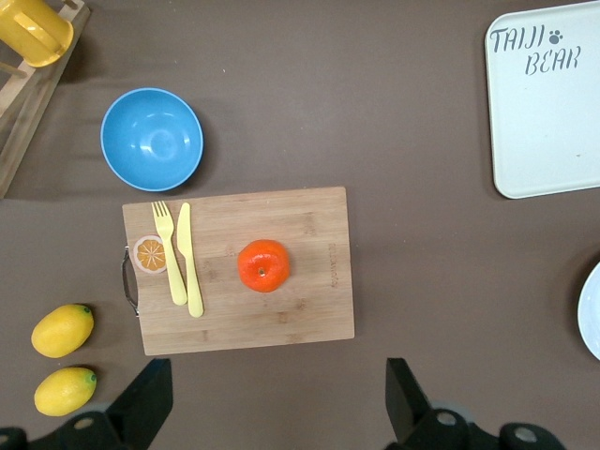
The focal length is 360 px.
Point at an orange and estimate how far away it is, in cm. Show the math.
Location: (263, 262)
Opposite edges: (263, 239), (263, 292)
Size in the image = 292 - 239 = 53 px
Real size ≈ 7.3 cm
Depth = focal length × real size / size in the image = 360 × 7.3 / 53 = 49.6 cm
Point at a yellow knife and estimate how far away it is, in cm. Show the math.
Location: (184, 222)
Opposite edges: (181, 208), (195, 316)
Size in the image = √((195 - 181)² + (316 - 208)²) = 109 px
Real size ≈ 16.6 cm
Depth = focal length × real size / size in the image = 360 × 16.6 / 109 = 54.8 cm
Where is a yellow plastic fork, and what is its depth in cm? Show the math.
Location: (163, 220)
Opposite edges: (159, 202), (182, 304)
Size in the image = √((182 - 159)² + (304 - 202)²) = 105 px
Real size ≈ 15.7 cm
Depth = focal length × real size / size in the image = 360 × 15.7 / 105 = 53.8 cm
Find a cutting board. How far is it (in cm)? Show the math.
Location: (309, 309)
Opposite edges: (136, 279), (350, 262)
Size in the image = √((350 - 136)² + (279 - 262)²) = 215 px
Real size ≈ 32.4 cm
Depth = focal length × real size / size in the image = 360 × 32.4 / 215 = 54.3 cm
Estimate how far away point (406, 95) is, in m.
0.53
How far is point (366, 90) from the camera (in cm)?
53.1
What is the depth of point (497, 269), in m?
0.57
